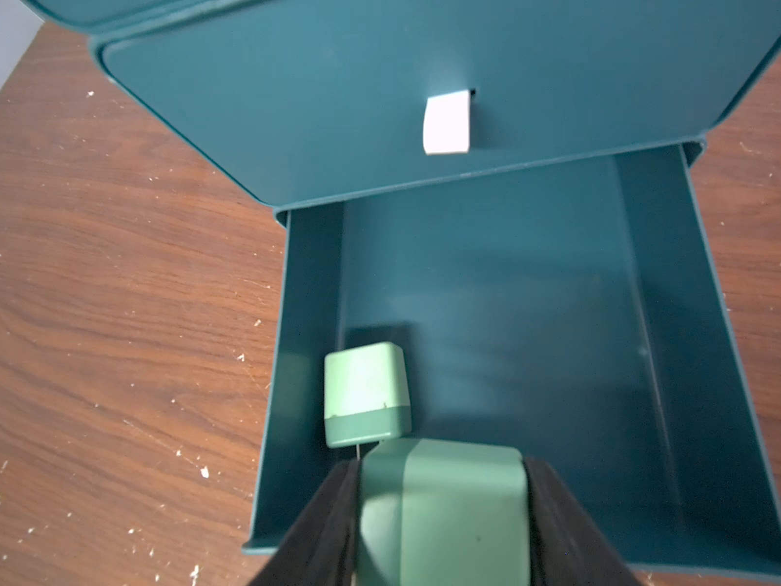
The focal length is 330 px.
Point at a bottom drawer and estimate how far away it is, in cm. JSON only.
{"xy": [537, 283], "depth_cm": 19.7}
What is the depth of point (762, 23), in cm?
9.1
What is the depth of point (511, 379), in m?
0.184
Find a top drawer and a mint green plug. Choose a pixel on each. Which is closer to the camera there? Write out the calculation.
Top drawer: pixel (293, 86), depth: about 10.0 cm
Mint green plug: pixel (368, 416), depth: about 16.7 cm
Comparison: 10.0 < 16.7
Closer to the camera: top drawer
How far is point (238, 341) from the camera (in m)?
0.230
